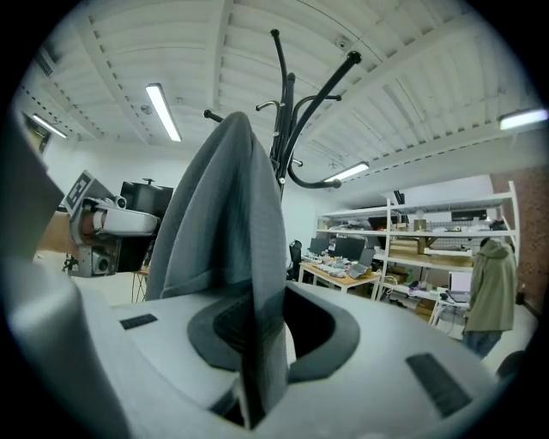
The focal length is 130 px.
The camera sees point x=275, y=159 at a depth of 9.2 in.
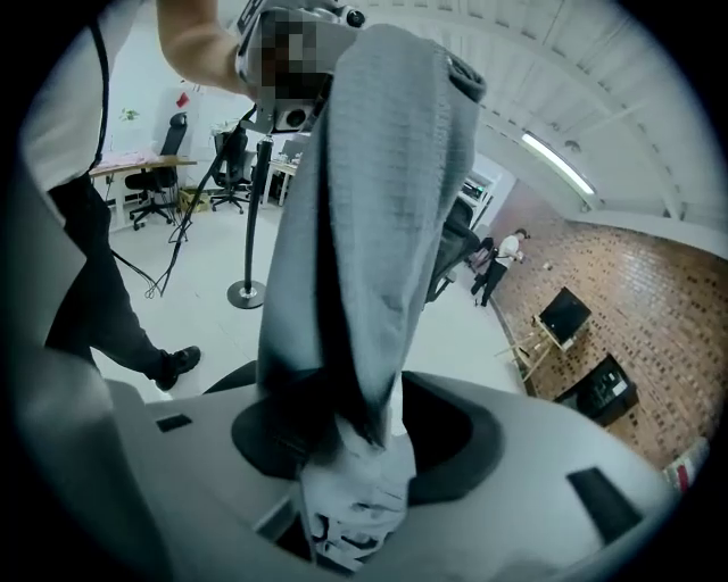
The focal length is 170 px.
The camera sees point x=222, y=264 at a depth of 46.7 in.
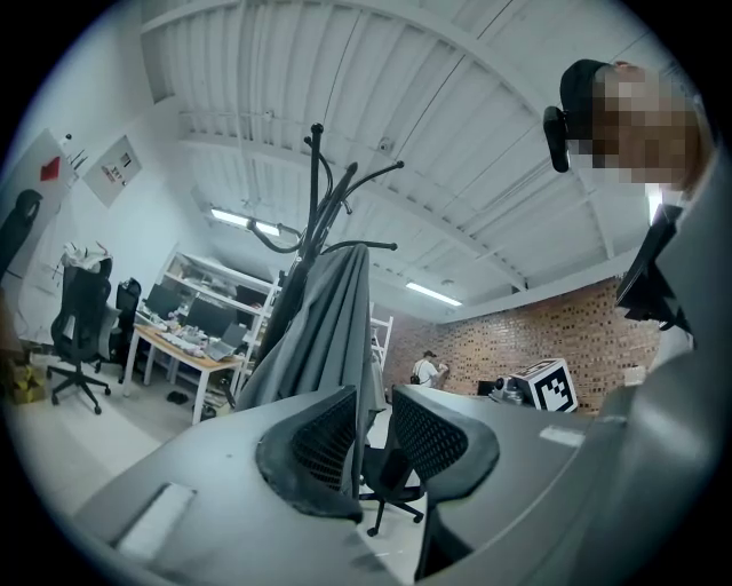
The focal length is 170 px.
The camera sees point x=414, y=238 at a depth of 91.6 in.
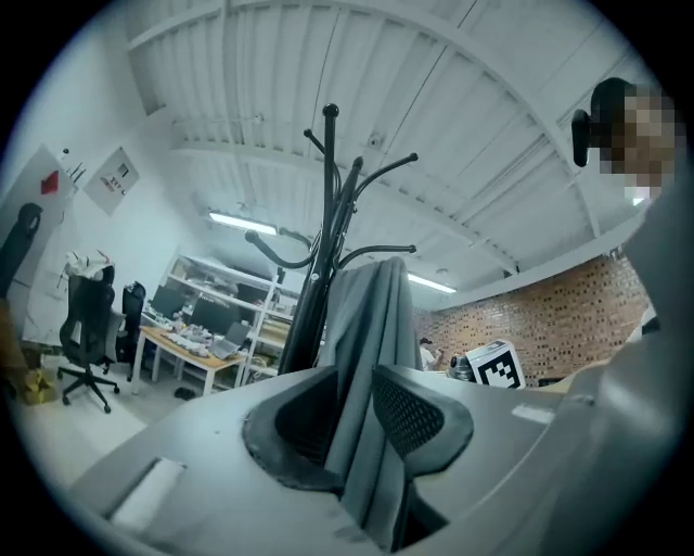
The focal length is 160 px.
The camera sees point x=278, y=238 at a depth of 110.8 in.
